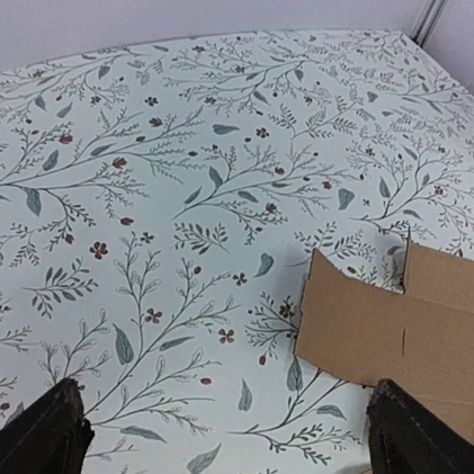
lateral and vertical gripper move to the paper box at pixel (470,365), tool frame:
10 in to the right, then 7 in down
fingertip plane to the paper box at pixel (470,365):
6 in
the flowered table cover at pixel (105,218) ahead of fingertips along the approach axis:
10 in
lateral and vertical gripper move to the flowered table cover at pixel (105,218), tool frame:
5 in to the left, then 3 in down
